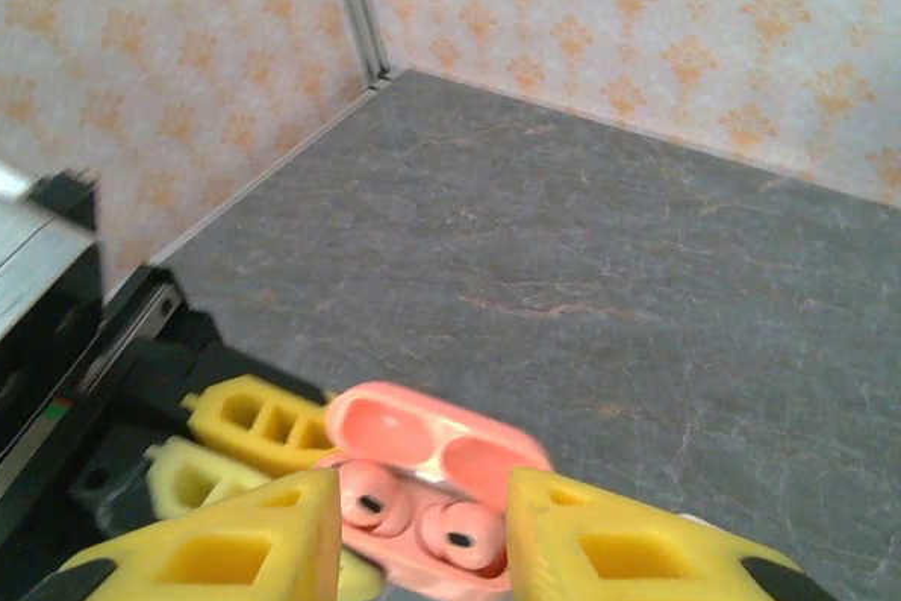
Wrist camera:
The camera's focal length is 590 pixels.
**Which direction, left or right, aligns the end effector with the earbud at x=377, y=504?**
Left

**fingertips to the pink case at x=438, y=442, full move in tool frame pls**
Right 0.1 inches / down 1.3 inches / forward 1.9 inches

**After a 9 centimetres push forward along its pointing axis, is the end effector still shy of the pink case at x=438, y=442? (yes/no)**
No

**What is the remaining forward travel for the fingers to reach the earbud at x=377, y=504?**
1.6 inches

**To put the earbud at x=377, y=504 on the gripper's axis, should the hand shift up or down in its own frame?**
Down

